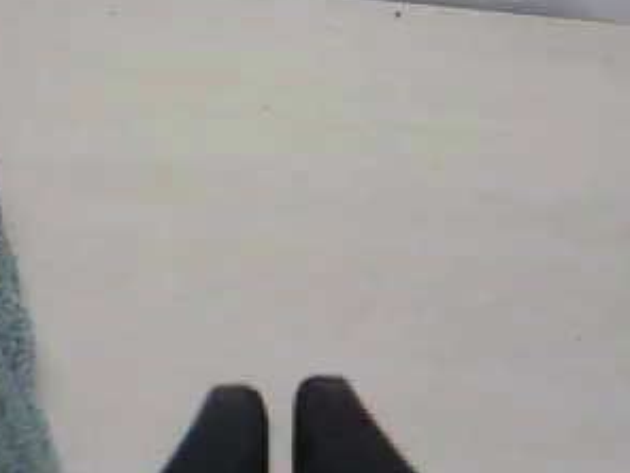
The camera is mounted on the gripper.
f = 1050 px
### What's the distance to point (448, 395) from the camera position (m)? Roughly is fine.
roughly 0.42 metres

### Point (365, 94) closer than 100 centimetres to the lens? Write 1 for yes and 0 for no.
1

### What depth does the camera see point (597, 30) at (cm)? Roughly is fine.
roughly 75 centimetres

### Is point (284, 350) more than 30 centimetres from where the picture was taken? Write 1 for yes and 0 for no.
1

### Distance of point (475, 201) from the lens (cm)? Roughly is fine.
roughly 53 centimetres

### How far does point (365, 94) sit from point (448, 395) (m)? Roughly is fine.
roughly 0.24 metres

